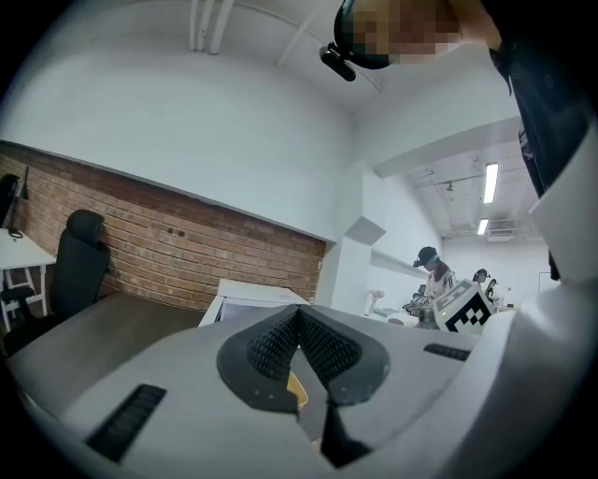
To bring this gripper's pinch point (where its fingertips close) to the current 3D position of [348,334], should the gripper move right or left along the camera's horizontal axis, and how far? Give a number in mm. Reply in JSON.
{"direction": "right", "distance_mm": 18}

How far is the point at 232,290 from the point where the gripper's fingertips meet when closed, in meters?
0.592

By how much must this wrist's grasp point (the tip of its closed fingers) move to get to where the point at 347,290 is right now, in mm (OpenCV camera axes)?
(382, 365, 944)

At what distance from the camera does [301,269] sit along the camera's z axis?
3.554 ft

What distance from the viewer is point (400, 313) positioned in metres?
1.415

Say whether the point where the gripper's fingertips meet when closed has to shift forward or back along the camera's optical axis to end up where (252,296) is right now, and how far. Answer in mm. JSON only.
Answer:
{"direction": "forward", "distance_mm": 475}

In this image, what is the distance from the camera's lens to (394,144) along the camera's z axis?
933 millimetres

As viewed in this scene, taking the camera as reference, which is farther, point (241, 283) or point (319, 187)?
point (319, 187)

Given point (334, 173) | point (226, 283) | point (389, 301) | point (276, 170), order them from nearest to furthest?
point (226, 283) < point (276, 170) < point (334, 173) < point (389, 301)

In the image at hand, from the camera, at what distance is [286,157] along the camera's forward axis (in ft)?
2.975

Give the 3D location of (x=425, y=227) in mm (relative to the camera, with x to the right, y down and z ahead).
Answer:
(2793, -227, 2469)

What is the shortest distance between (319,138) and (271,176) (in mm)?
625

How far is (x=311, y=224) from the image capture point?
38.78 inches

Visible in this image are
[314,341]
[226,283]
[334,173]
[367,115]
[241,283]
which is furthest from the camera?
[367,115]

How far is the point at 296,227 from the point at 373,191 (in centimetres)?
71.4

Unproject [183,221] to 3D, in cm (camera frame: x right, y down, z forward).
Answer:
(-68.2, -10.1, 70.1)

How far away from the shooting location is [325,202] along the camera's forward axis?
1060 millimetres

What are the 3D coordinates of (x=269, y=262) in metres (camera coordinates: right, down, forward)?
(-0.200, 0.169, 0.960)

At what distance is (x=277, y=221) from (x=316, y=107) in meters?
1.254

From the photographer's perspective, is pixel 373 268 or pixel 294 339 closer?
pixel 294 339

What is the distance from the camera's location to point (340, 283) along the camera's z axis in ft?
3.376

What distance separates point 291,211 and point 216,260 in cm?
56.4

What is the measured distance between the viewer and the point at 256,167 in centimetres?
80.3

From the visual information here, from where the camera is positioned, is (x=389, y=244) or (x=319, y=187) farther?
(x=389, y=244)

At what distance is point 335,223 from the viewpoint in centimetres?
110.5

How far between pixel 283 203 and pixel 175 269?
0.784 metres

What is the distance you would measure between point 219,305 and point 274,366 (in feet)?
1.449
